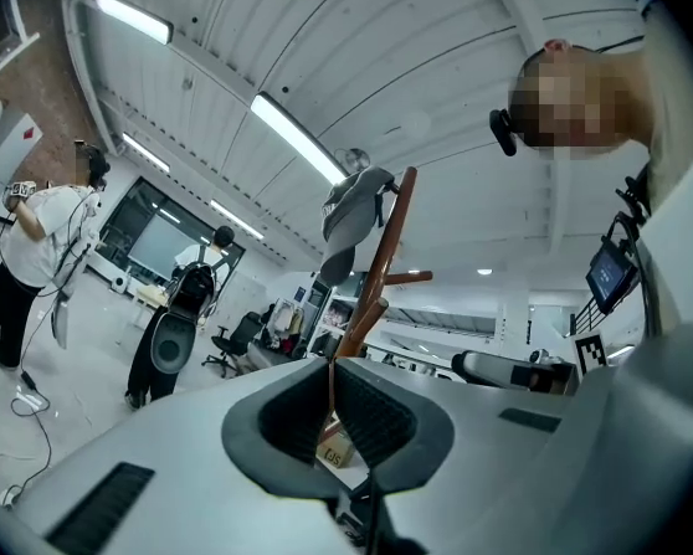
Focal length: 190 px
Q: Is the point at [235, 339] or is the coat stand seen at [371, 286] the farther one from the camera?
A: The point at [235, 339] is deeper.
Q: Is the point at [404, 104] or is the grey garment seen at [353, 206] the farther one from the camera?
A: The point at [404, 104] is deeper.
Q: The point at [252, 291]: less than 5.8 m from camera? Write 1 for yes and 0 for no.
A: 1
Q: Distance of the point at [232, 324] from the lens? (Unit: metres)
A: About 4.171 m.
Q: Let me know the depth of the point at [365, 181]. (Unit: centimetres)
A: I'd say 31.5 cm.
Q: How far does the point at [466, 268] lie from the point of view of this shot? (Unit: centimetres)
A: It's 270.0 cm away.
